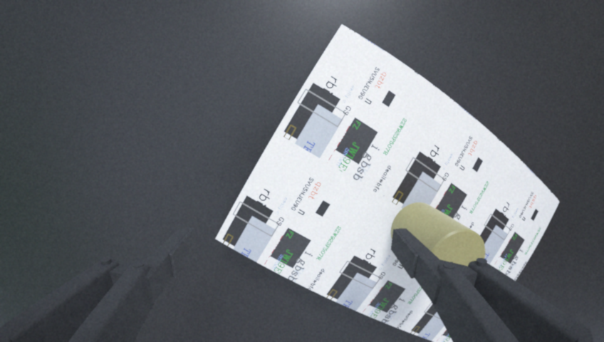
In gripper coordinates, the offset from the fingertips to point (x=120, y=27) is 144 millimeters to the left, 139 millimeters up and 83 millimeters forward.
In gripper coordinates, the offset from the fingertips to the book is 49 millimeters to the right, 23 millimeters up and 53 millimeters forward.
In gripper coordinates, the offset from the fingertips to the cylinder is 74 millimeters to the right, 2 millimeters up and 4 millimeters back.
In gripper coordinates, the offset from the fingertips to point (x=547, y=130) is 237 millimeters to the right, 57 millimeters up and 75 millimeters forward.
In gripper coordinates, the offset from the fingertips to point (x=526, y=9) is 219 millimeters to the right, 173 millimeters up and 82 millimeters forward.
